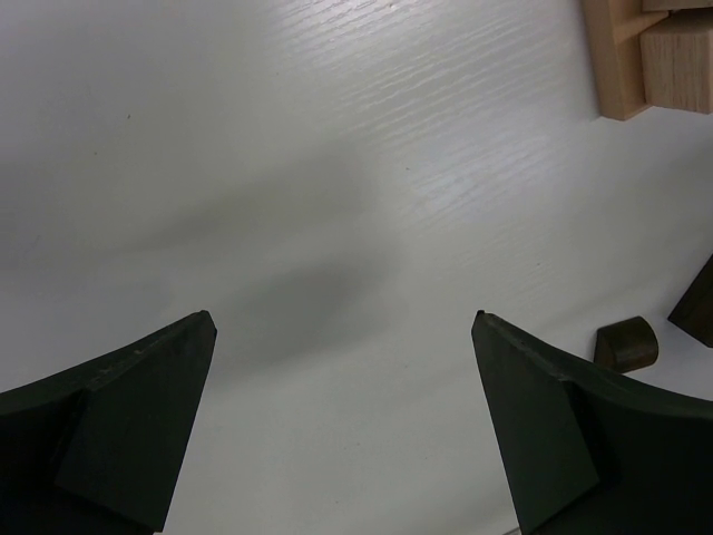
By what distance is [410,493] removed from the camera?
0.965ft

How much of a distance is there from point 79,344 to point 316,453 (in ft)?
0.457

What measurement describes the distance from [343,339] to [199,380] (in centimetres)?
9.2

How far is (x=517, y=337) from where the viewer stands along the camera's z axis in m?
0.115

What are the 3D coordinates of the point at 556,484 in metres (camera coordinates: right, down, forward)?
(0.040, 0.044, 0.088)

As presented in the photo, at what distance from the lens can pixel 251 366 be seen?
21.5cm

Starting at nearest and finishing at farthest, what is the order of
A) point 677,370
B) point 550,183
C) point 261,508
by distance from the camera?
1. point 550,183
2. point 261,508
3. point 677,370

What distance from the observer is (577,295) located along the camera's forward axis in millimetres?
243

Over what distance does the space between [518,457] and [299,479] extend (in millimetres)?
189

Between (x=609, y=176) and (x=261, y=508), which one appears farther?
(x=261, y=508)

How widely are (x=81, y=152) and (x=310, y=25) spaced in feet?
0.307

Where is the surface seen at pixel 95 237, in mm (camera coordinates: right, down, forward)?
(-104, -12, 170)

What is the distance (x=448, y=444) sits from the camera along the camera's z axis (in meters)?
0.278

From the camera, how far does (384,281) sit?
0.210 m

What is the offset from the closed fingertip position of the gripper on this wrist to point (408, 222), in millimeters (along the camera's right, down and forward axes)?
(28, -39, 49)

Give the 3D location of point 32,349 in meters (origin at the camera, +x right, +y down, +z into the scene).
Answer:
(-0.141, 0.035, 0.186)

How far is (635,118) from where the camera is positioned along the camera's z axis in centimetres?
19.9

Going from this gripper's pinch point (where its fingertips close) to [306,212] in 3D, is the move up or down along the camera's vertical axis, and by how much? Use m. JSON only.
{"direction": "up", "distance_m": 0.042}

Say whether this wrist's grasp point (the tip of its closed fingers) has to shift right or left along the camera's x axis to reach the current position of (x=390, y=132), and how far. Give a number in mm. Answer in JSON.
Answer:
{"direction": "right", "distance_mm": 19}

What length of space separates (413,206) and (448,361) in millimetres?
97

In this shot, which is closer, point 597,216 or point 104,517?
point 104,517

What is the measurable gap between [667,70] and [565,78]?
0.118 ft

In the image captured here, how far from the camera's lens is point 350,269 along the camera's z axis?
7.97 inches

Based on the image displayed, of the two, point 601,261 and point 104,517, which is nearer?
point 104,517

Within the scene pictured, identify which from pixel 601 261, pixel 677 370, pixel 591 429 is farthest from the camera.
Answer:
pixel 677 370

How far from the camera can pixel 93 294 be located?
0.181 meters

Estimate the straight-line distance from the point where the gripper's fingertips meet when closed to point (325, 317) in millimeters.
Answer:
64
